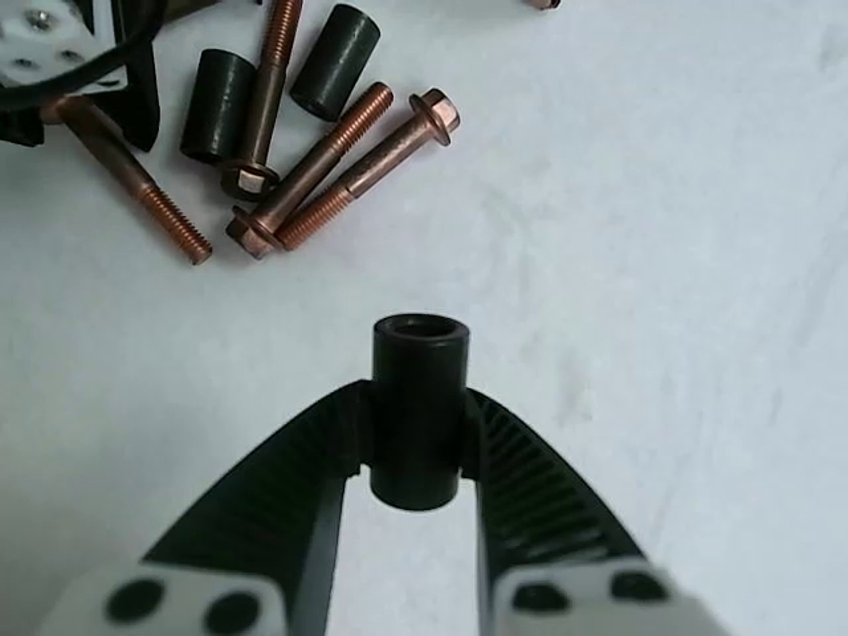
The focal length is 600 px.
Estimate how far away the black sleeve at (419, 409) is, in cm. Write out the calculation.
Actual span ≈ 4.4 cm
Endpoints: (415, 511), (423, 315)
Apparent span = √((423 - 415)² + (511 - 315)²) = 196 px
Distance from the camera = focal length × actual span / apparent span = 600 × 4.4 / 196 = 13.5 cm
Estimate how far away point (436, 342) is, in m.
0.122
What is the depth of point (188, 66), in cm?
20.5
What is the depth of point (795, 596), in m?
0.222
